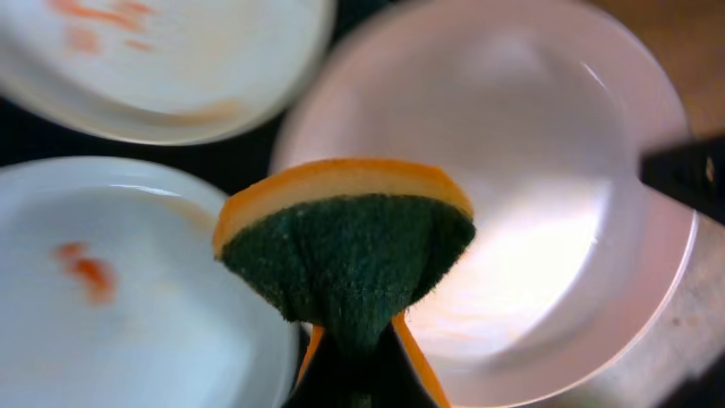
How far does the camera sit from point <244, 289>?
22.0 cm
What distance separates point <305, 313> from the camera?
7.9 cm
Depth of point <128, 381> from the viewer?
19.4 cm
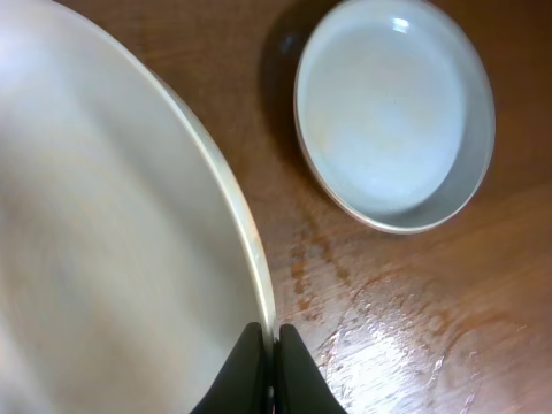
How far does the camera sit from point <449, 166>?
33.6 cm
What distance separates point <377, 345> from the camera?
30.1 cm
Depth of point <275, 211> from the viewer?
28.0 cm
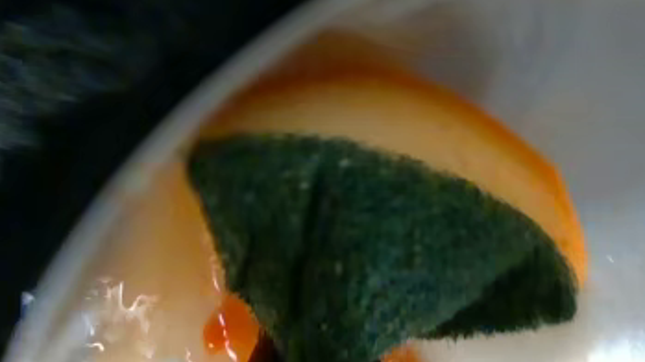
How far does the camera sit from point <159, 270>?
9.8 cm
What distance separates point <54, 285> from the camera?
9.5 cm
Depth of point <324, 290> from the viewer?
7.8 cm
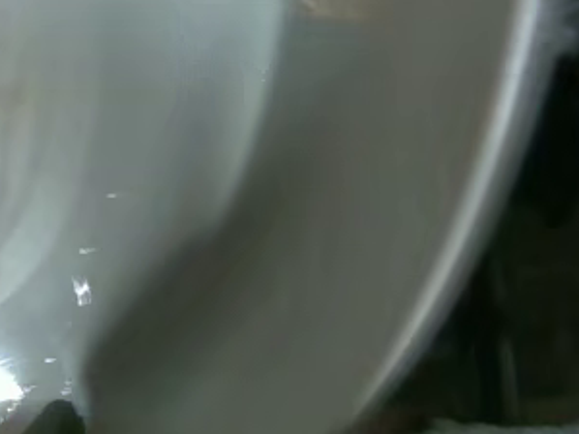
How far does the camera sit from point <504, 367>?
8.9 cm
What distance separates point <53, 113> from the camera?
7.8 cm
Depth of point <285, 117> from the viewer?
7.8 cm
